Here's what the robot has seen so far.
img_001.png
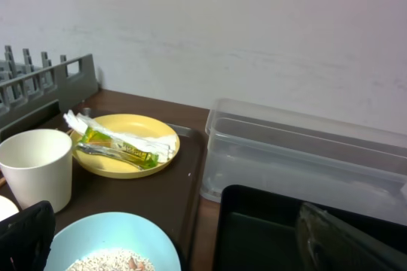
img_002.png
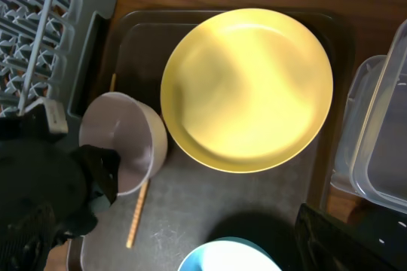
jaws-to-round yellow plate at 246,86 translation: Right by 86 mm; up by 3 mm; forward by 214 mm
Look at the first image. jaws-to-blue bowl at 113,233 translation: Left by 60 mm; down by 125 mm; forward by 112 mm
